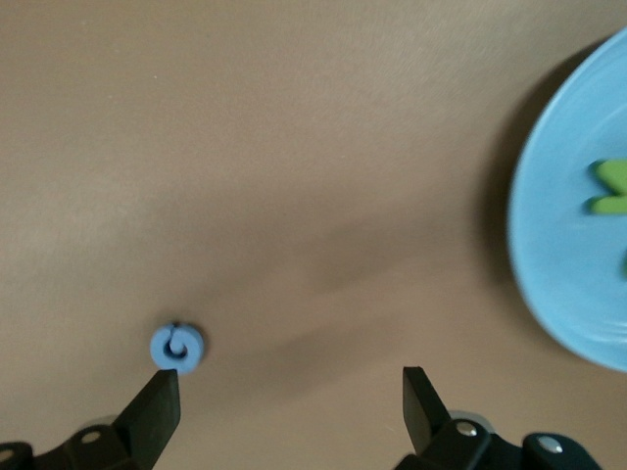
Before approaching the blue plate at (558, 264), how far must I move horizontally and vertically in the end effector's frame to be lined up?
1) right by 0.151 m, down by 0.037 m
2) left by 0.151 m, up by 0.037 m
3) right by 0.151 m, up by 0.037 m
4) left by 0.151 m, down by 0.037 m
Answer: 3)
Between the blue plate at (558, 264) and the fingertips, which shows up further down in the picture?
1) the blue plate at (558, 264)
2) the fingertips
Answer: 2)
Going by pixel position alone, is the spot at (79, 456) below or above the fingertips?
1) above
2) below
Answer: 2)
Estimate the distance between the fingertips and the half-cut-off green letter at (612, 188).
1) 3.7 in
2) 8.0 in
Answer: 2)
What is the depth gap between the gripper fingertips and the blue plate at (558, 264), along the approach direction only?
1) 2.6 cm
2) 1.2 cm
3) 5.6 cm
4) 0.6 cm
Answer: 3)
